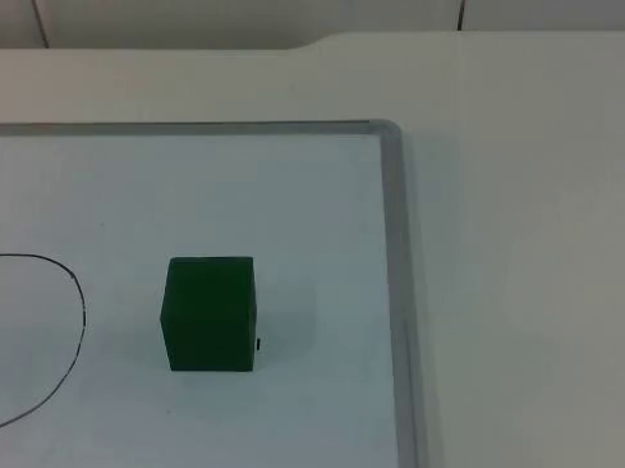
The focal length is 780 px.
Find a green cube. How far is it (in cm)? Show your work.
Location: (207, 313)
Opposite edges: (208, 257), (208, 371)
Apparent size = 371 - 257 = 114 px
Actual size: about 6.7 cm
Depth = focal length * actual size / apparent size = 780 * 6.7 / 114 = 45.8 cm
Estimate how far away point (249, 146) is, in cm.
59.8
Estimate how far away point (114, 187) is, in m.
0.58
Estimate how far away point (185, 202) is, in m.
0.56
